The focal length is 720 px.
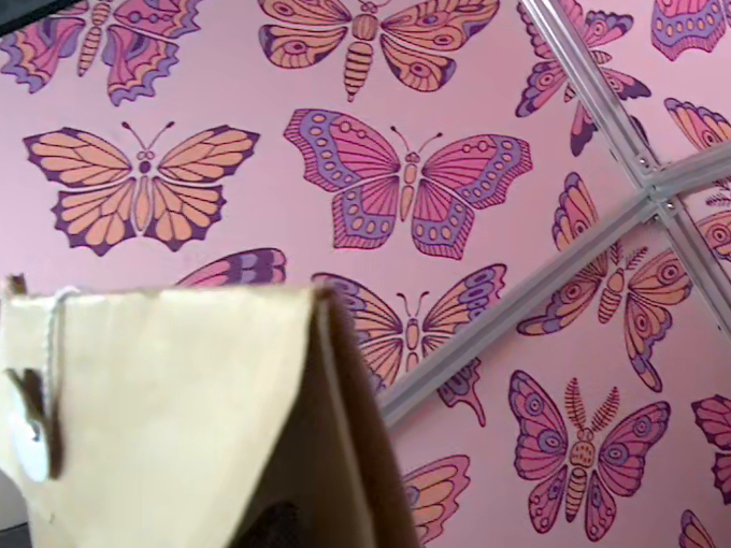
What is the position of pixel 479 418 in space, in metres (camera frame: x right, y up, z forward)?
(0.139, -0.154, 0.884)

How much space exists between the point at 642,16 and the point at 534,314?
14.22 inches

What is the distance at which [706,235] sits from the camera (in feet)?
2.880

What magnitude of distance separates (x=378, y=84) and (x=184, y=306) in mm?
810

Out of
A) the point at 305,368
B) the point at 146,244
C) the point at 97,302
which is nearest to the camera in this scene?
the point at 305,368

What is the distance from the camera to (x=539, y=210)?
2.966 feet

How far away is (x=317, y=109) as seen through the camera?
88.8 centimetres

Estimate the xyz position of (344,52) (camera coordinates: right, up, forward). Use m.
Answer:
(-0.024, 0.256, 0.894)

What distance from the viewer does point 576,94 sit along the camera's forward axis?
91.3 cm

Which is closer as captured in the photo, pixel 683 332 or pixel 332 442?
pixel 332 442

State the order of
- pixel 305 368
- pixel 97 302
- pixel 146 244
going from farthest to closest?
pixel 146 244
pixel 97 302
pixel 305 368

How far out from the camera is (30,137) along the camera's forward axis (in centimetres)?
85.9

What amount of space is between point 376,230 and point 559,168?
246 mm

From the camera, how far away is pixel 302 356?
9.0cm

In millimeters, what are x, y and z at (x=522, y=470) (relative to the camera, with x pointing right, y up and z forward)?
(190, -211, 884)

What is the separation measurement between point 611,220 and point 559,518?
334mm

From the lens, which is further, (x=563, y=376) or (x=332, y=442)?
(x=563, y=376)

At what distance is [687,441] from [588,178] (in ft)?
1.102

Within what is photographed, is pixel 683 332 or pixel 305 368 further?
pixel 683 332

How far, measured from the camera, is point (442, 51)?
0.903m

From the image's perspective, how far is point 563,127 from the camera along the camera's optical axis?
2.994ft

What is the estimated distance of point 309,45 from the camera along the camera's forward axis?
891 millimetres

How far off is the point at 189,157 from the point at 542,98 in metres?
0.429
